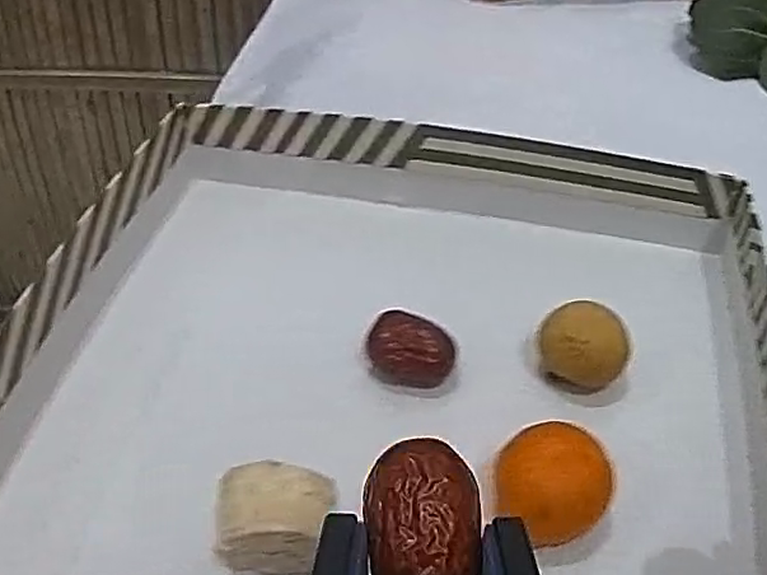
After a horizontal mirror of the image, is the brown longan found to the left or right of the pale sugarcane chunk?
=> Left
Suppose the gripper picks items starting from the bottom of the frame and working up. Which of the pale sugarcane chunk or the red date does it pick second?
=> The red date
Would a gripper moving from the pale sugarcane chunk to the brown longan need to go leftward in the frame?
=> No
Moving leftward in the image from the red date, is the gripper heading away from or toward the mandarin seen at [553, 485]?
=> Away from
Suppose the red date leans over sideways onto the mandarin seen at [553, 485]. Which side of the red date should be propped, right or left, camera's view?
=> Right
